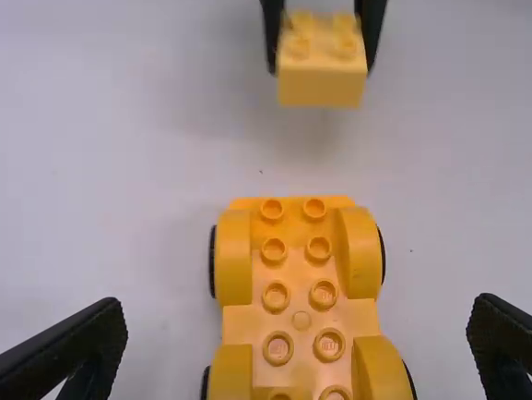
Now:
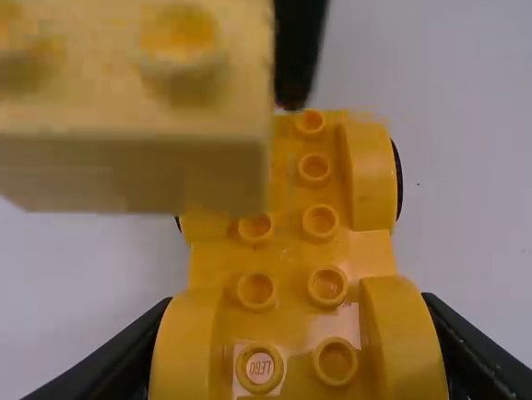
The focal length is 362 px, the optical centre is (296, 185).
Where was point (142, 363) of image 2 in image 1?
on the gripper
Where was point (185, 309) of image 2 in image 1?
moved
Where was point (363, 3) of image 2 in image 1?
[391, 92]
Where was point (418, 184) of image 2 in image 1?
[412, 252]
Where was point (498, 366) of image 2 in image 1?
on the gripper
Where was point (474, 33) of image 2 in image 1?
[476, 135]
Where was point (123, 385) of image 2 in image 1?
on the gripper
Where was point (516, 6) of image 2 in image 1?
[513, 118]
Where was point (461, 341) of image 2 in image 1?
on the gripper
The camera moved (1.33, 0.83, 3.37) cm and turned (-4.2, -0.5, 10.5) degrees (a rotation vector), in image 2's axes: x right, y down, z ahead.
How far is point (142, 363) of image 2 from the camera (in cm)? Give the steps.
In image 1: it moves with the camera, so can't triangulate
Estimated depth: about 7.0 cm
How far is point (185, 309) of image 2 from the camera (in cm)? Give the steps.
In image 1: it moved, so can't triangulate
Estimated depth: about 7.5 cm
